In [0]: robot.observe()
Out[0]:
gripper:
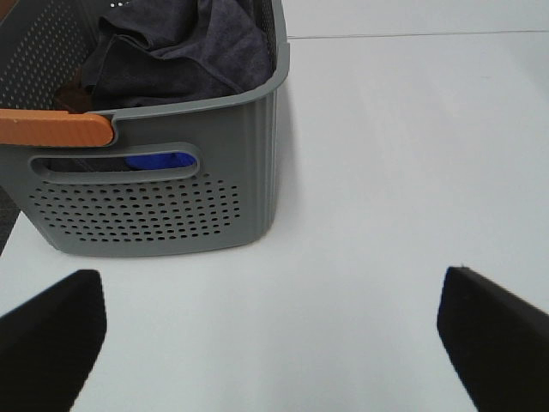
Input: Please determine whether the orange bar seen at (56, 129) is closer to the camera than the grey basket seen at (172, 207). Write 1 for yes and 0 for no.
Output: 1
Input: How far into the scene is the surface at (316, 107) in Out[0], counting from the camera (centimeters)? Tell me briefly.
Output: Roughly 57.7 cm.
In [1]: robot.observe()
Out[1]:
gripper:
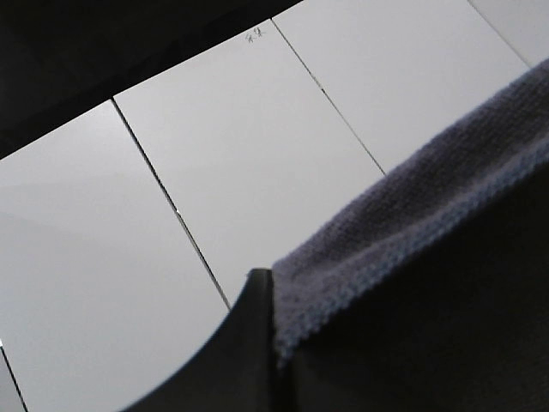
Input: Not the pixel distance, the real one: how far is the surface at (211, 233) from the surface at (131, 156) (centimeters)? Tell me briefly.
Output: About 23.2 cm.
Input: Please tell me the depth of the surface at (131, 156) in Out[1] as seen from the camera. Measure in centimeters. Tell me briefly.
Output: About 86.3 cm.
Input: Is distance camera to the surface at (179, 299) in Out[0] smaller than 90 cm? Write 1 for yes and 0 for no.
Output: 1
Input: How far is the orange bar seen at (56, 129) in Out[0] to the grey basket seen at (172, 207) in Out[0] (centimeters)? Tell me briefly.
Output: approx 11.4 cm
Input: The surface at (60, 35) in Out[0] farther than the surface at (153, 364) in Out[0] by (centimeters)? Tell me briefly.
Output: Depth difference is 15.8 cm.
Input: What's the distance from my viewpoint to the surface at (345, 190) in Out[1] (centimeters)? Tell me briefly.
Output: It's 83.9 cm away.
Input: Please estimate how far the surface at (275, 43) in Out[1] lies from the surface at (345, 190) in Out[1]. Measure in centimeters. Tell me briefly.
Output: About 36.5 cm, straight-line.
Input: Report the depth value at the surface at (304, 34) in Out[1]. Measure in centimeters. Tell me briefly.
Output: Its depth is about 94.2 cm.
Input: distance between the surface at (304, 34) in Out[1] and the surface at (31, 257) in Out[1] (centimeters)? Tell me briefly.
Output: ~71.7 cm
